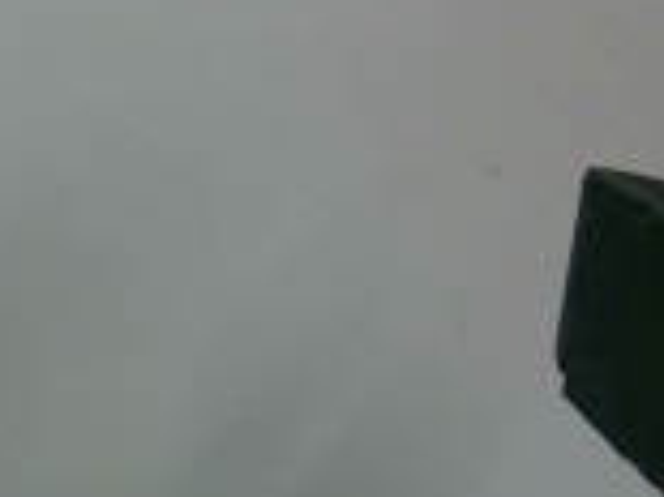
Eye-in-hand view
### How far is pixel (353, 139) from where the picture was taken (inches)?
9.4 inches

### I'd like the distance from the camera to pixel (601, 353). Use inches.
4.1 inches

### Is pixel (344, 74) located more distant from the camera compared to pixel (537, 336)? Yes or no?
yes

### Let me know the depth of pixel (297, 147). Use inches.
9.3 inches

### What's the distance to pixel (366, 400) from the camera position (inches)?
7.9 inches

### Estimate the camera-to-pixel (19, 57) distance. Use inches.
9.8 inches

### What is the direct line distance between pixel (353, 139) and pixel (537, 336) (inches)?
2.5 inches

